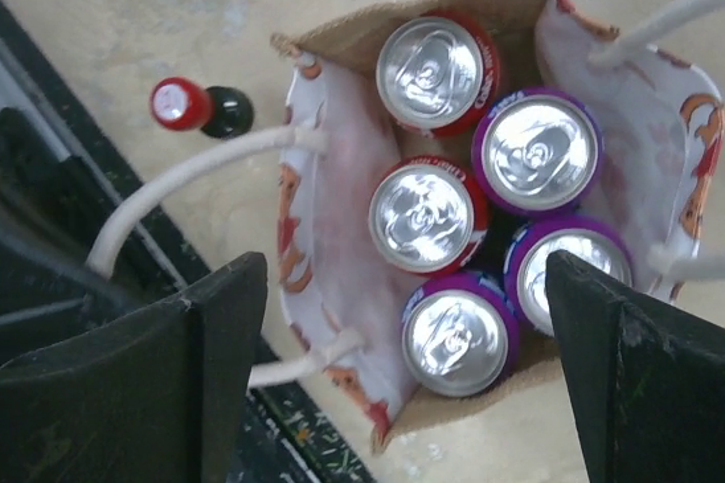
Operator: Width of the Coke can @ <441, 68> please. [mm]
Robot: About 62 mm across.
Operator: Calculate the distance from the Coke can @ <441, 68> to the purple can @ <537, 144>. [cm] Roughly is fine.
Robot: 6 cm or so.
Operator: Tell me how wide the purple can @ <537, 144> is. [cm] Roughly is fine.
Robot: Maybe 6 cm.
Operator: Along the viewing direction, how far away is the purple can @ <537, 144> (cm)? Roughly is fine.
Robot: Close to 25 cm.
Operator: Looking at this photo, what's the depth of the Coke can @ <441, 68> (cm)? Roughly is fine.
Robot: Somewhere near 25 cm.
